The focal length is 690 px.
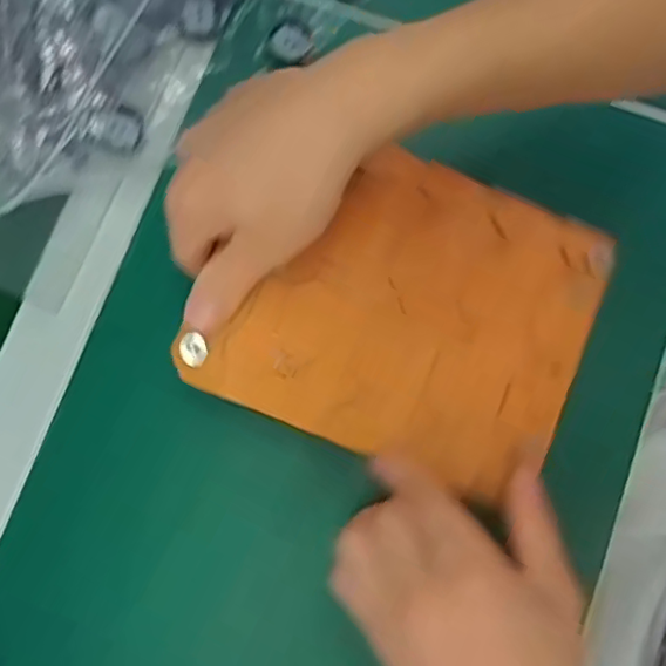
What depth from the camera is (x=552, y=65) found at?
271 mm

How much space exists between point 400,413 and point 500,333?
0.07 metres

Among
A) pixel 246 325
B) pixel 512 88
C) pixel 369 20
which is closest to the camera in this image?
pixel 512 88

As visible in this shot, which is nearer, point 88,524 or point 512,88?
point 512,88

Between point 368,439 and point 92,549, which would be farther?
point 92,549

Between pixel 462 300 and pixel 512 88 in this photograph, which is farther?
pixel 462 300

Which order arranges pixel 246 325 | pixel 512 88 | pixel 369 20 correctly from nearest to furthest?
pixel 512 88 → pixel 246 325 → pixel 369 20

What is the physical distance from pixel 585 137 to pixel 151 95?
0.804 feet

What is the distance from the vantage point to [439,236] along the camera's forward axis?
1.160 feet

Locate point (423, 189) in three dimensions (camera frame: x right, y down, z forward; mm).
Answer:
(47, -74, 352)

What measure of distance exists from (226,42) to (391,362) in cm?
21.3

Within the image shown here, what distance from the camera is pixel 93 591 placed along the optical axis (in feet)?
1.34

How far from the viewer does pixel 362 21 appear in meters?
0.40

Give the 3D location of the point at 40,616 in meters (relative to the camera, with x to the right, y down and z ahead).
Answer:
(-0.166, 0.161, 0.391)

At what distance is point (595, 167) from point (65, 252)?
0.985 ft

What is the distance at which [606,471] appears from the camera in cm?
38.7

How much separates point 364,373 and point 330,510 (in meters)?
0.16

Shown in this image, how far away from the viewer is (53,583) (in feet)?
1.32

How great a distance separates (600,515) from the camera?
1.223 ft

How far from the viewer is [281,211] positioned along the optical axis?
29.1 centimetres

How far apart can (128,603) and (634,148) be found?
1.299 feet

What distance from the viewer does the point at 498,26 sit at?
0.839 ft

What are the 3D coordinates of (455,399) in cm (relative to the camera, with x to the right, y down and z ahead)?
(6.0, 3.3, 33.9)
